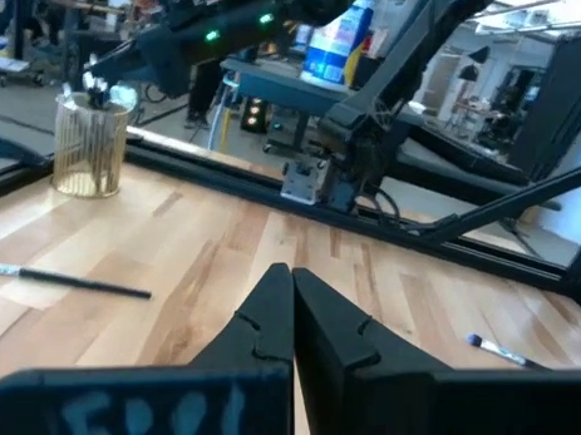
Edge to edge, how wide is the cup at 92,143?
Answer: 0.078 m
